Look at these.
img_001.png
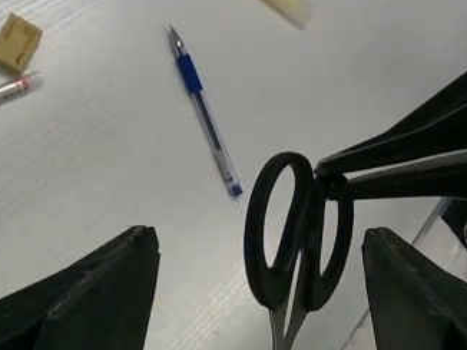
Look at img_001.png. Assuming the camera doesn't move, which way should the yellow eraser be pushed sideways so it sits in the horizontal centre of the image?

Right

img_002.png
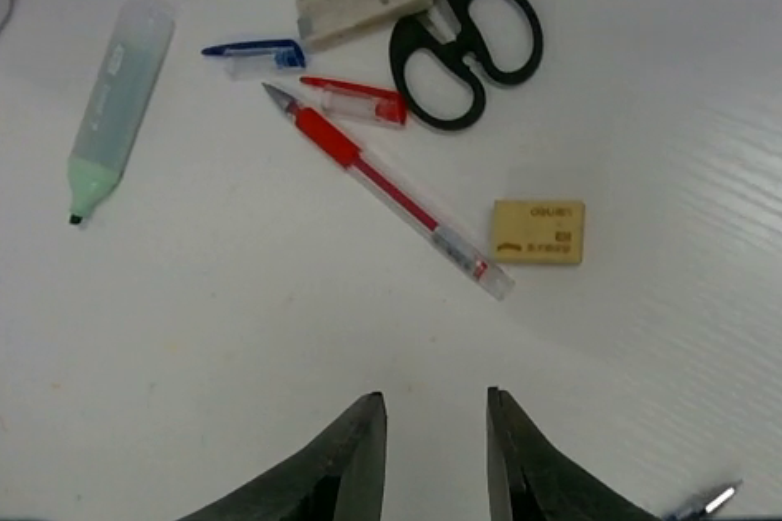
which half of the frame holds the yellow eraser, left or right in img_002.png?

Right

